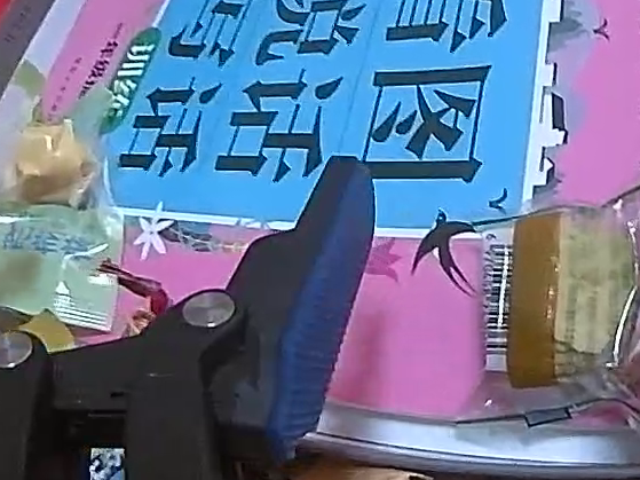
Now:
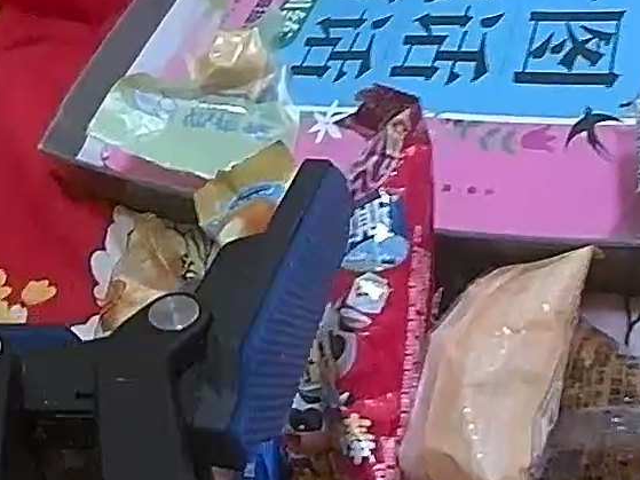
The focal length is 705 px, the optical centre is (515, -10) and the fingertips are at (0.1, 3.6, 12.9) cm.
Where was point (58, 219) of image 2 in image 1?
out of view
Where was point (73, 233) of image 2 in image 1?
out of view
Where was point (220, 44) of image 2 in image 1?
[28, 146]
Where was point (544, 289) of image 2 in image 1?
out of view
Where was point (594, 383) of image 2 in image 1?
out of view
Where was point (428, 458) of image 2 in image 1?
out of view
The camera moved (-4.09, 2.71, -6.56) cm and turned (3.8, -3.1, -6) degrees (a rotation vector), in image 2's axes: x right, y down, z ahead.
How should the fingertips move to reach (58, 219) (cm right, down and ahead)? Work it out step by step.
In image 1: out of view, so can't triangulate
Depth ≈ 24.0 cm
Right of the camera ≈ -19.3 cm
Down from the camera ≈ 9.6 cm
From the fingertips = (right, down, depth) - fingertips = (-19.3, 9.6, 24.0) - (0.1, 3.6, 12.9) = (-19.4, 6.0, 11.1) cm
Would the fingertips close on that exact spot? no
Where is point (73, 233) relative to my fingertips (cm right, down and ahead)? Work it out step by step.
In image 1: out of view, so can't triangulate
Depth ≈ 23.5 cm
Right of the camera ≈ -18.1 cm
Down from the camera ≈ 9.9 cm
From the fingertips = (right, down, depth) - fingertips = (-18.1, 9.9, 23.5) - (0.1, 3.6, 12.9) = (-18.2, 6.3, 10.6) cm
Would the fingertips close on that exact spot? no
